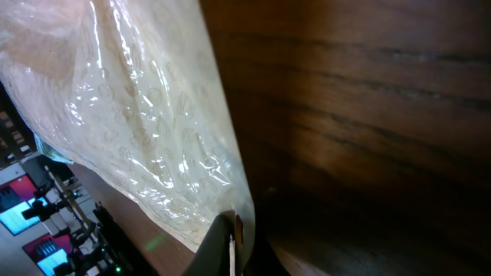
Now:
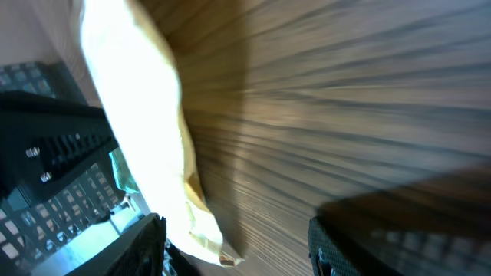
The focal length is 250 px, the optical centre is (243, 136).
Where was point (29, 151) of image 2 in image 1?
out of view
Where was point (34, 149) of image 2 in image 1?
out of view
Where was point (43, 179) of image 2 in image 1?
out of view
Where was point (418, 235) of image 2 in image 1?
moved
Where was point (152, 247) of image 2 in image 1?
on the gripper
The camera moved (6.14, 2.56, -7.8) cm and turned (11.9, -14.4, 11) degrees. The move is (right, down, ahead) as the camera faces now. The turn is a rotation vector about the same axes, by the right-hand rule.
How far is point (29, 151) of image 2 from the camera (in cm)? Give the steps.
Same point in image 1: out of view, so can't triangulate
Estimated depth ~ 15.7 cm
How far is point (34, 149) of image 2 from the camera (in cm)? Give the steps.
Same point in image 1: out of view, so can't triangulate
Estimated depth ~ 15.9 cm
